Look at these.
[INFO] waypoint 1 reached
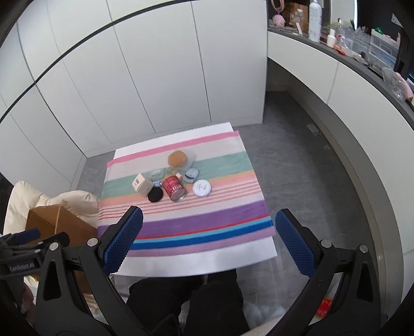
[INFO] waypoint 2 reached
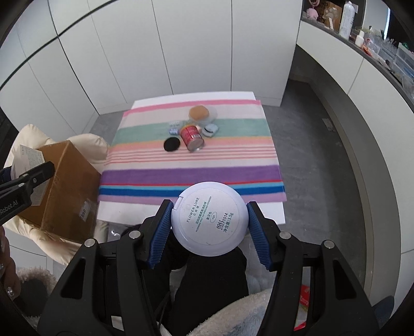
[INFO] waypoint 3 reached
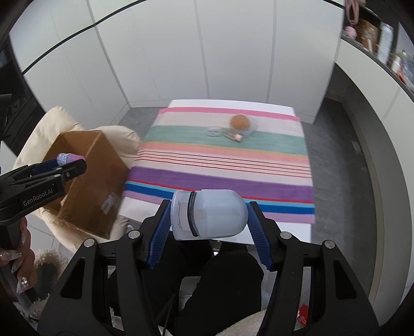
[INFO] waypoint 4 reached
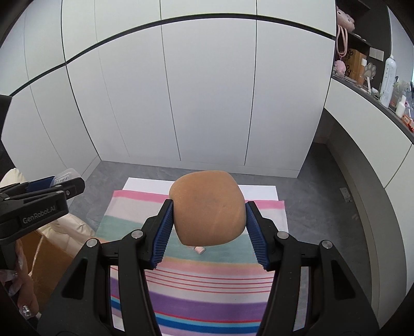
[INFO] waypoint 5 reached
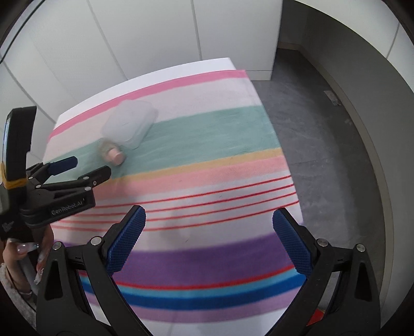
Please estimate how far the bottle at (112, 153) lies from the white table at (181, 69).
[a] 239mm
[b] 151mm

a

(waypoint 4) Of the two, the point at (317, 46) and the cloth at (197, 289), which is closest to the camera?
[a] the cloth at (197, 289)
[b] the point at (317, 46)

a

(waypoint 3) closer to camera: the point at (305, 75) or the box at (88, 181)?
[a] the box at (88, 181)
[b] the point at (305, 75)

a

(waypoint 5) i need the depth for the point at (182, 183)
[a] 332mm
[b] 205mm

b

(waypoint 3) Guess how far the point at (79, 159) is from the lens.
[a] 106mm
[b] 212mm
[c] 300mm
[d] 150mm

d

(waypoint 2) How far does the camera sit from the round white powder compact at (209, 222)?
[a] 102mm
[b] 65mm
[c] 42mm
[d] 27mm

a

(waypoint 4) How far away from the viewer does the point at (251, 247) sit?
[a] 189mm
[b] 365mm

b

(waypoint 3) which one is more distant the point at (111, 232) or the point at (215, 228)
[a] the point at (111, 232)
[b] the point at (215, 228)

a

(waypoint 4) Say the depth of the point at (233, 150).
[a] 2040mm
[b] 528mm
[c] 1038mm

c

